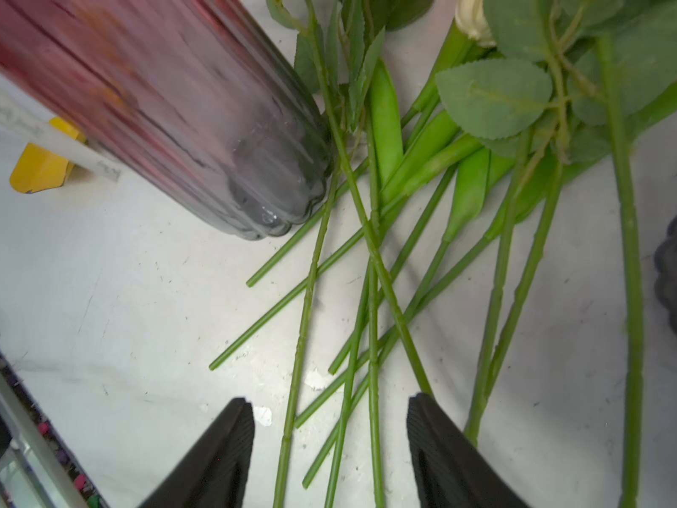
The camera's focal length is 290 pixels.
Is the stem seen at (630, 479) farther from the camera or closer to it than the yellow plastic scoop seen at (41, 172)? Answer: Closer
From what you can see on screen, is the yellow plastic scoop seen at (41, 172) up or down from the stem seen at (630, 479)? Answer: Up
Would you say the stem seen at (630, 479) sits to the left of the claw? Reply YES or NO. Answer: NO
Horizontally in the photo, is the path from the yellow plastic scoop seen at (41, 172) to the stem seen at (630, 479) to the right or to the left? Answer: Right
